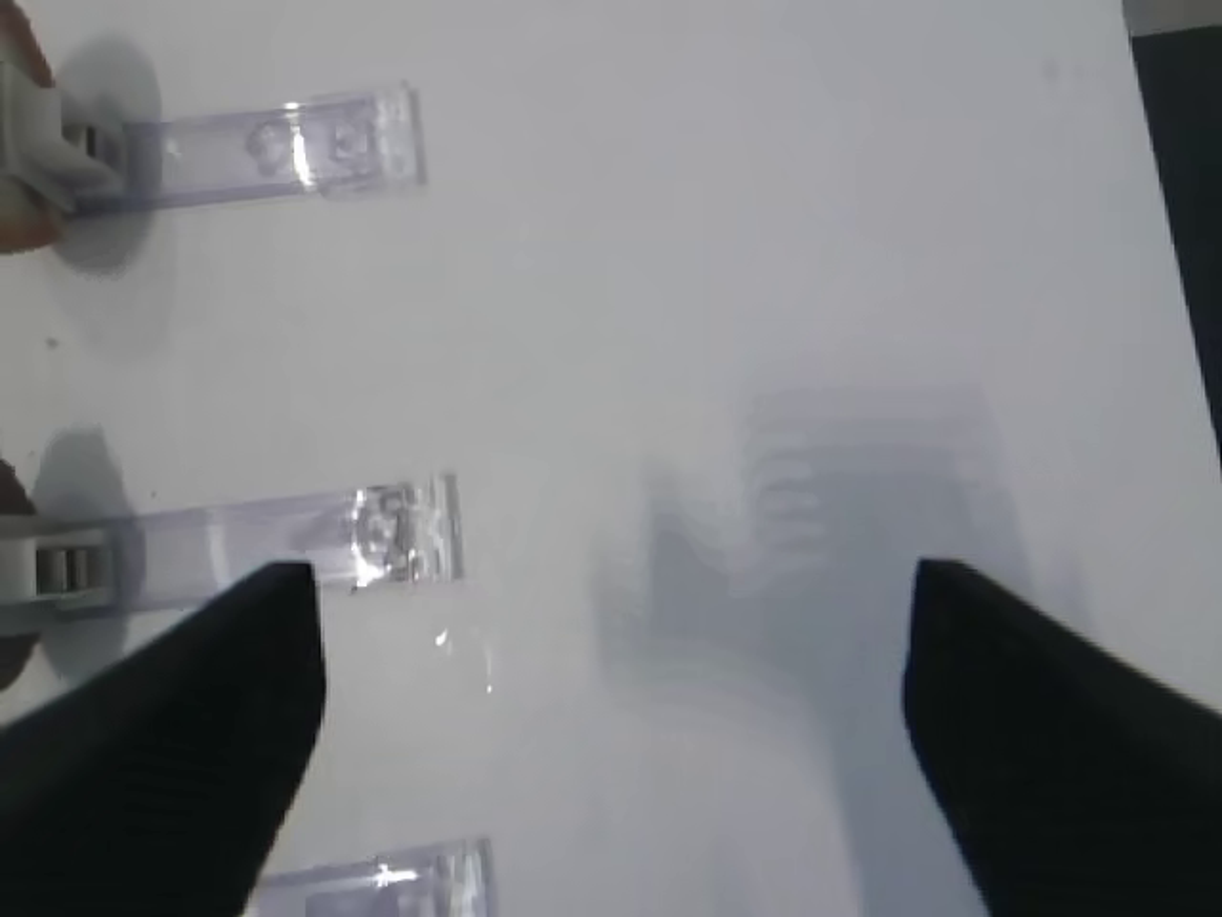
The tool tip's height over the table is 20.2 centimetres.
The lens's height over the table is 32.7 centimetres.
